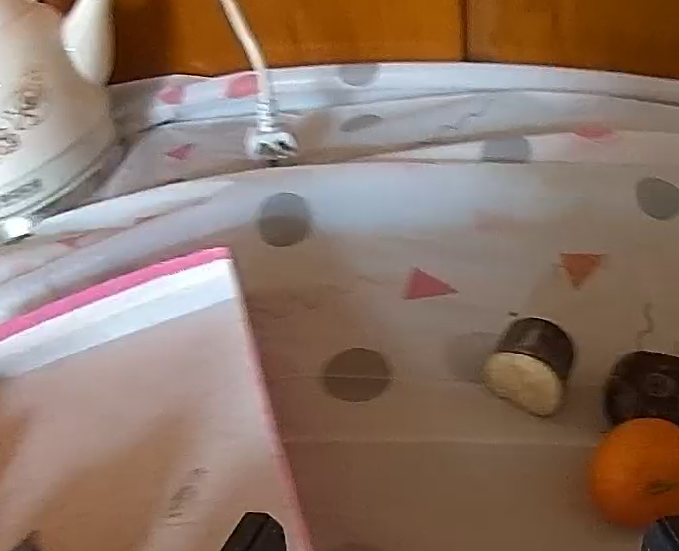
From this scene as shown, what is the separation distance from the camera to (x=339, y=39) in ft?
1.53

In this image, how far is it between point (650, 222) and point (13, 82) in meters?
0.42

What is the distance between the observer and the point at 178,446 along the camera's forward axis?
23.8 cm

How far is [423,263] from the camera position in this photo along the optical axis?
0.31 metres

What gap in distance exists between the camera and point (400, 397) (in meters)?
0.24

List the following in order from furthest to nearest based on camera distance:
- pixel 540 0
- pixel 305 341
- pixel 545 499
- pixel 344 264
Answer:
pixel 540 0 > pixel 344 264 > pixel 305 341 > pixel 545 499

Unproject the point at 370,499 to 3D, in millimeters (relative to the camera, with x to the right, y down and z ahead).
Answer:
(10, 80, 209)

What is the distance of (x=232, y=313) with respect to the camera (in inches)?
11.52

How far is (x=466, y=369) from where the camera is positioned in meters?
0.25

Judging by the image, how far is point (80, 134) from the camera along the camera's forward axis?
0.42m

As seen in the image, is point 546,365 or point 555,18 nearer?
point 546,365

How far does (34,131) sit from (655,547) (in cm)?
43.2

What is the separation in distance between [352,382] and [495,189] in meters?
0.15

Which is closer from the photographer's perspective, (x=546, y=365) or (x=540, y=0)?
(x=546, y=365)

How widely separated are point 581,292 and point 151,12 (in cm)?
41.4

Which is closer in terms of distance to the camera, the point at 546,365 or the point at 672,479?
the point at 672,479

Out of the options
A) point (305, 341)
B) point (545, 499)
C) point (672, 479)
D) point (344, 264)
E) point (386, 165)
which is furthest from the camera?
point (386, 165)

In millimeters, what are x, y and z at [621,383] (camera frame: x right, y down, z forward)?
(108, 41, 214)

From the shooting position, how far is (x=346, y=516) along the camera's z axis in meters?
0.20

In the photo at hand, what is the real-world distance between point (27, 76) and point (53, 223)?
10.7cm

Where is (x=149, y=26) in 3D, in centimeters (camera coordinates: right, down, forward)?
(-17.1, -21.7, 47.9)

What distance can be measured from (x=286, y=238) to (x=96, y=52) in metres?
0.23

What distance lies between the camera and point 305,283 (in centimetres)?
30.6
